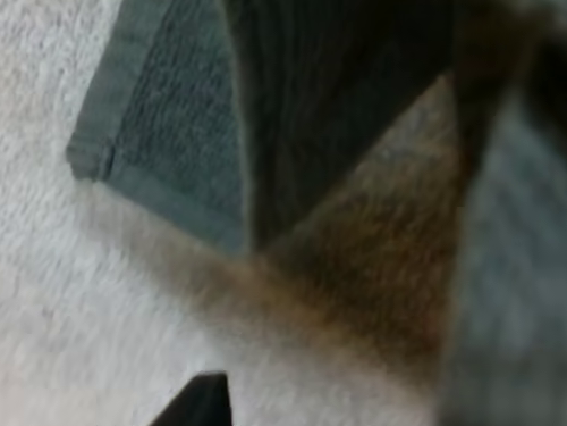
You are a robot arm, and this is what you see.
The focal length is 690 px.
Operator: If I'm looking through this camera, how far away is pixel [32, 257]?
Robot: 214 millimetres, roughly.
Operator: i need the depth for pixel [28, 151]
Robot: Roughly 210 millimetres.
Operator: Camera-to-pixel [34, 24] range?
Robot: Depth: 203 millimetres.
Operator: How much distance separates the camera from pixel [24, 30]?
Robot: About 203 millimetres from the camera.
